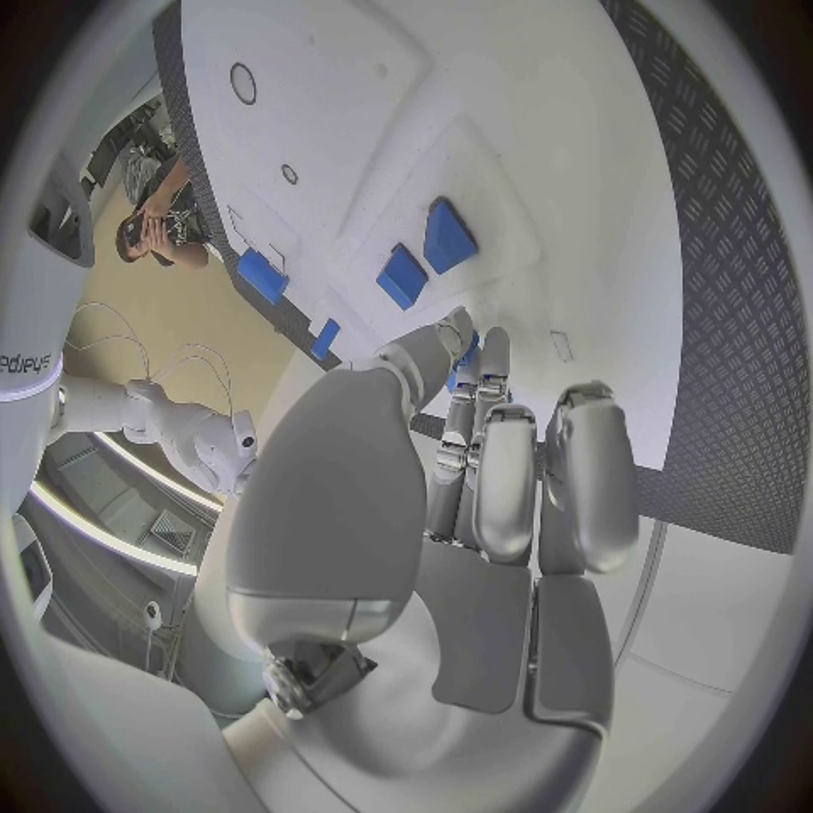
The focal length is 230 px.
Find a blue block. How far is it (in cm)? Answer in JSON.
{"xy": [447, 241], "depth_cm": 7.8}
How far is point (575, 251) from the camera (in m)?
0.065
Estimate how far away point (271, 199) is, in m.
0.129
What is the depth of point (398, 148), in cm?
6.7
